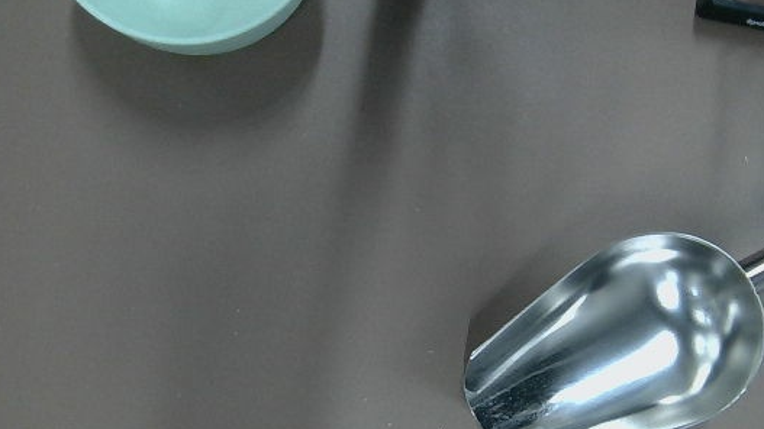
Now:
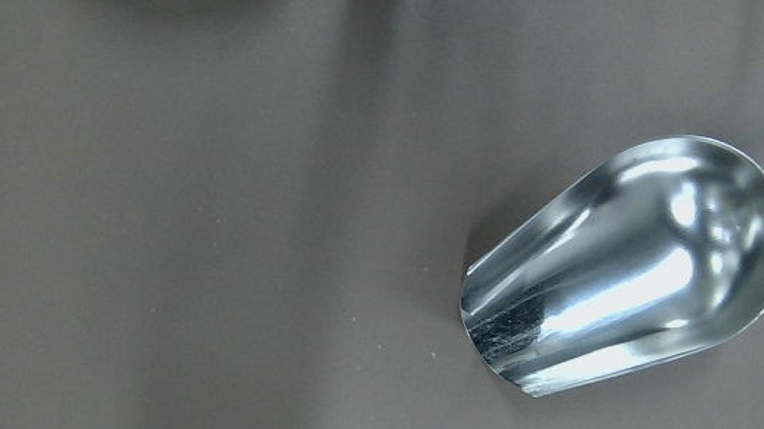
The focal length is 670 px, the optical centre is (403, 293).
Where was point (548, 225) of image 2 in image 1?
[544, 311]
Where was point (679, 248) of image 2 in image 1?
[665, 330]
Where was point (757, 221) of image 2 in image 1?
[734, 305]
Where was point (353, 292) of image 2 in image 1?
[364, 373]
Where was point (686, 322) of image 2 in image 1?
[674, 399]
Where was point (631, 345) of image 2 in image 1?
[625, 420]
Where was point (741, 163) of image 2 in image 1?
[717, 255]
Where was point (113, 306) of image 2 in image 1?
[141, 392]
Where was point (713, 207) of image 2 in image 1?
[695, 293]
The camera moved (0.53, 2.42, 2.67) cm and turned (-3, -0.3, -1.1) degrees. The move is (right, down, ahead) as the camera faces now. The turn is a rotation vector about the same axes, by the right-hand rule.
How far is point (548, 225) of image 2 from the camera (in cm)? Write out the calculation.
Same point in image 1: (544, 311)
Lens distortion: small
With the camera's turn undone = (544, 311) rotated by (3, 0.3, 1.1) degrees = (548, 279)
Disparity in y = 279 - 225 = 54 px
Pixels from centre = 279 - 293 = -14 px
Depth = (focal length * move down - pixels from centre * move ahead) / disparity = (670 * 2.42 - (-14) * 2.67) / 54 = (1621.4 - (-37.38)) / 54 = 1658.78 / 54 = 30.7 cm
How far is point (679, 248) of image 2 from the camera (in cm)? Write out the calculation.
Same point in image 1: (665, 330)
Lens distortion: small
With the camera's turn undone = (665, 330) rotated by (3, 0.3, 1.1) degrees = (668, 300)
Disparity in y = 300 - 248 = 52 px
Pixels from centre = 300 - 293 = 7 px
Depth = (focal length * move down - pixels from centre * move ahead) / disparity = (670 * 2.42 - 7 * 2.67) / 52 = (1621.4 - 18.69) / 52 = 1602.71 / 52 = 30.8 cm
